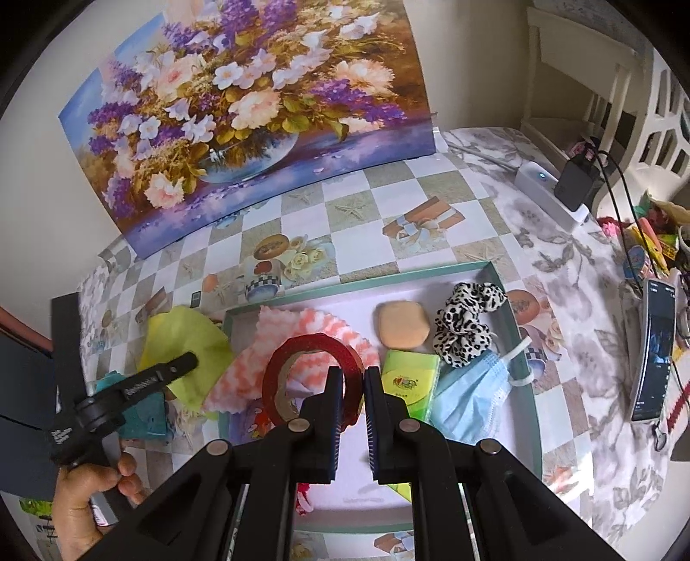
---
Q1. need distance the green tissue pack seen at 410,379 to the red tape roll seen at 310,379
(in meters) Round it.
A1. 0.08 m.

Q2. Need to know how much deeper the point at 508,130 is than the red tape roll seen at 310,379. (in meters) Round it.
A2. 0.15 m.

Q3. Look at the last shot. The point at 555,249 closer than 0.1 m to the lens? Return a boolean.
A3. False

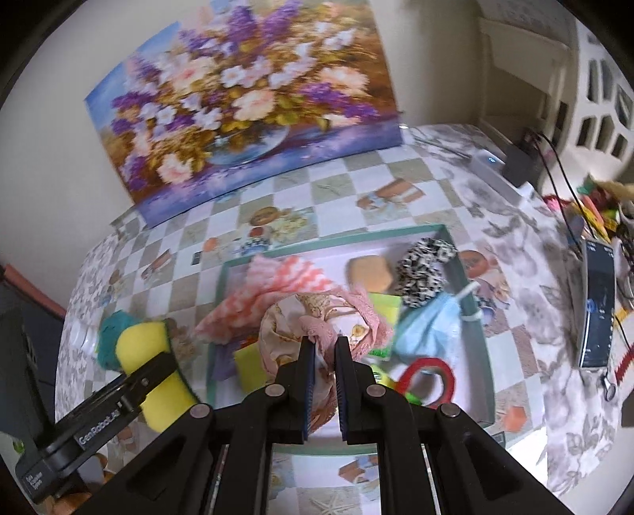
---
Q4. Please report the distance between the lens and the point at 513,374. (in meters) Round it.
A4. 0.19 m.

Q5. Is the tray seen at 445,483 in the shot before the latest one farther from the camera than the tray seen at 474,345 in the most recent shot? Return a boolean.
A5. False

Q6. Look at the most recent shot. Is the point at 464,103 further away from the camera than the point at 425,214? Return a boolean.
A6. True

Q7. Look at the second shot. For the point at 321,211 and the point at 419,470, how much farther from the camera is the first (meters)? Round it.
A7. 0.31 m.

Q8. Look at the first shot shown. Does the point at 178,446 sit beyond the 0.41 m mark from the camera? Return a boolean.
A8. False

